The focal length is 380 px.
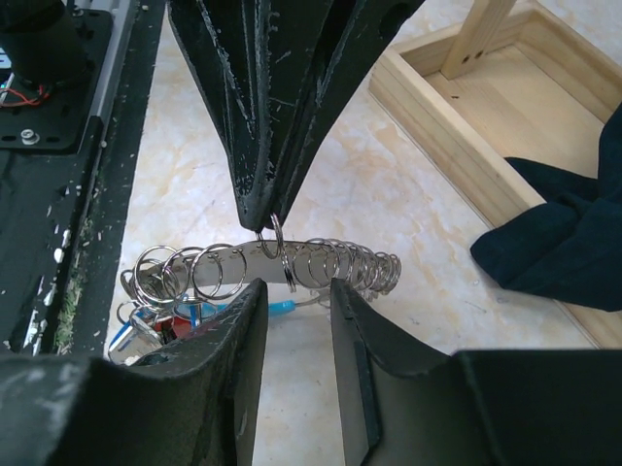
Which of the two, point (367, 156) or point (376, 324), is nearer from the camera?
point (376, 324)

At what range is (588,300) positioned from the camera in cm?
27.0

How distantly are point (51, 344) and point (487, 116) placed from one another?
1.500 ft

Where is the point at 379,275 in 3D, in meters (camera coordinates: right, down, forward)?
(0.038, 0.021, 0.209)

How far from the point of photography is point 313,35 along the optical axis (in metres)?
0.09

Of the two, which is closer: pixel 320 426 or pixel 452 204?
pixel 320 426

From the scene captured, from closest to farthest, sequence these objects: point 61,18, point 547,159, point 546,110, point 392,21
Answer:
1. point 392,21
2. point 61,18
3. point 547,159
4. point 546,110

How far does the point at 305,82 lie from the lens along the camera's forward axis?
9.5cm

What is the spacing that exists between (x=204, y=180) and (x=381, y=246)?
6.57 inches

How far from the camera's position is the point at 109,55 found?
0.40 m

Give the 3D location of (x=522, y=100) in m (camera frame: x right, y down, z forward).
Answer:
(0.243, -0.156, 0.433)

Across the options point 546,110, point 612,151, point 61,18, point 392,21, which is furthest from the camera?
point 546,110

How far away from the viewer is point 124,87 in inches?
15.45

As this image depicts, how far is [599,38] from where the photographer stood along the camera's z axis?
1.714 ft

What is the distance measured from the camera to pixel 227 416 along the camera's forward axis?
7.8cm

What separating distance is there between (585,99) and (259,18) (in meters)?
0.49

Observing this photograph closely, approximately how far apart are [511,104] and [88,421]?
49.4 cm

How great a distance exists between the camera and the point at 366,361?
3.16 inches

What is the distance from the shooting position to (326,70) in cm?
9.7

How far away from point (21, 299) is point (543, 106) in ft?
1.77

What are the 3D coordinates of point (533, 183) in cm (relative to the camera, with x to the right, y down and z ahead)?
(21.2, -5.1, 36.1)

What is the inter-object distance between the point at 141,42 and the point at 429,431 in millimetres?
495

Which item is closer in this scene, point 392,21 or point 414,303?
point 392,21
